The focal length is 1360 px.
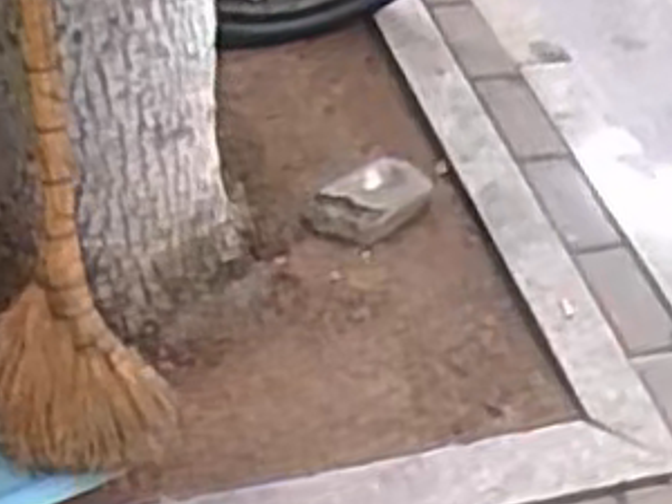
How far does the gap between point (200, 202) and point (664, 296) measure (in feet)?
2.343

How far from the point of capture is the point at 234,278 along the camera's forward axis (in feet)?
6.537

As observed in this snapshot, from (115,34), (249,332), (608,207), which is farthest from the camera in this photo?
(608,207)

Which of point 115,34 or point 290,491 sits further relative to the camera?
point 290,491

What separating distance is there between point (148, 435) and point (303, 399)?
0.272m

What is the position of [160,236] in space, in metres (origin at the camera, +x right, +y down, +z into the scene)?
(-0.232, -0.021, 1.791)

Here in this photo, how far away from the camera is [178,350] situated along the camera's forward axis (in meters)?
1.910

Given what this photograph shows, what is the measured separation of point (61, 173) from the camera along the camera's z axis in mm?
1536

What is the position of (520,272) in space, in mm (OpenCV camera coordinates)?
(268, 31, 2062)

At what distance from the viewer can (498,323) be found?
2023 millimetres

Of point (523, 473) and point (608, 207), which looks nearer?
point (523, 473)

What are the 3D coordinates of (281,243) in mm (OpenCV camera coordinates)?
(-83, -13, 2055)

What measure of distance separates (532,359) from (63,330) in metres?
0.702

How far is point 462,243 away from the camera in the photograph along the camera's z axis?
210.4 cm

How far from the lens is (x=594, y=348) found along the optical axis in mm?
1987

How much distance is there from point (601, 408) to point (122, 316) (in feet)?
2.176

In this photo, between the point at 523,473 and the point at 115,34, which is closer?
the point at 115,34

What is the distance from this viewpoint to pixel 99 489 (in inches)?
66.66

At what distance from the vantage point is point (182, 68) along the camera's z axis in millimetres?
1655

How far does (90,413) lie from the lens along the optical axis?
1653 mm

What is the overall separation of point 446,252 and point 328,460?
447 mm

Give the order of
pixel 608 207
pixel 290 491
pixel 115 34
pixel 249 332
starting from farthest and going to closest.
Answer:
pixel 608 207, pixel 249 332, pixel 290 491, pixel 115 34

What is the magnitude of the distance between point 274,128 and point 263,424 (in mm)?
629
